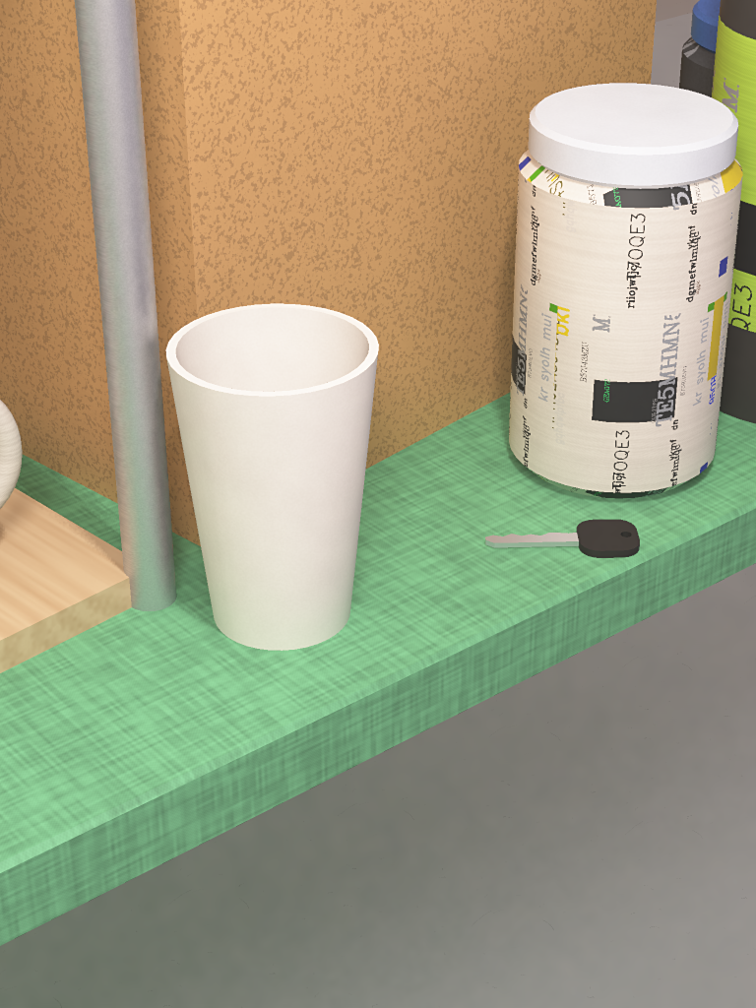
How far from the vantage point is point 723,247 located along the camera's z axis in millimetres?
668

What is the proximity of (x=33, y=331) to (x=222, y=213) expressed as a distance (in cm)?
11.6

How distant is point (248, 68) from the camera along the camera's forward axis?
1.995 feet

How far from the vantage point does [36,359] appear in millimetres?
708

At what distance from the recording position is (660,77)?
1.98 meters

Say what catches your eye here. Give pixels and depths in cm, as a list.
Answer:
- key (585, 537): 67.9 cm
- jar (622, 286): 65.9 cm

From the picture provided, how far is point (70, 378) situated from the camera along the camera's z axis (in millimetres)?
697

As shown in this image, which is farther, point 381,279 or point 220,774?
point 381,279

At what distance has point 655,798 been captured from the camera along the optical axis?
1524 mm

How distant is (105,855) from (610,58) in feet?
1.28

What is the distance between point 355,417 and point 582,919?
89.9 centimetres

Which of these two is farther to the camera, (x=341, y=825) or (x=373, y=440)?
(x=341, y=825)

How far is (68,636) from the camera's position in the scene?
629mm

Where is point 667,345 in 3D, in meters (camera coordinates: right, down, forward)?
(0.104, -0.057, 0.672)

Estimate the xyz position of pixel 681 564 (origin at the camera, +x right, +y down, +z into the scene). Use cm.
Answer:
(11.2, 2.2, 69.0)

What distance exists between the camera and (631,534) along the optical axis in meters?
0.68

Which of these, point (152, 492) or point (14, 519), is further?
point (14, 519)

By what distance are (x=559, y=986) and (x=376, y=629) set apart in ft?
2.57
